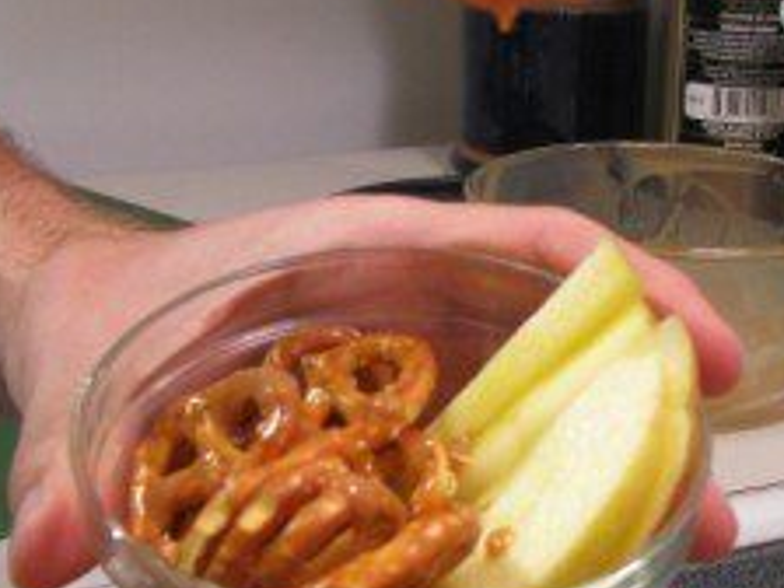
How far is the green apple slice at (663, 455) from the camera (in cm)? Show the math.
Edge pixels: (673, 318), (637, 554)
Real span ≈ 6.5 cm
Span in the image = √((673 − 637)² + (554 − 318)²) = 239 px
Focal length ≈ 1760 px
Distance = focal length × real span / span in the image = 1760 × 6.5 / 239 = 47.9 cm
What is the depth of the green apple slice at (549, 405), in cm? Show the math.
Edge pixels: (463, 487), (646, 308)
Real span ≈ 7.3 cm
Span in the image = √((646 − 463)² + (487 − 308)²) = 256 px
Distance = focal length × real span / span in the image = 1760 × 7.3 / 256 = 50.2 cm
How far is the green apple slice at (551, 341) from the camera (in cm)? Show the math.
Edge pixels: (448, 442), (630, 261)
Real span ≈ 7.5 cm
Span in the image = √((630 − 448)² + (442 − 261)²) = 257 px
Distance = focal length × real span / span in the image = 1760 × 7.5 / 257 = 51.4 cm
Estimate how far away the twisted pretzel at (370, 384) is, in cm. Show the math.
Edge pixels: (303, 372), (437, 372)
Real span ≈ 3.9 cm
Span in the image = 437 − 303 = 134 px
Distance = focal length × real span / span in the image = 1760 × 3.9 / 134 = 51.2 cm
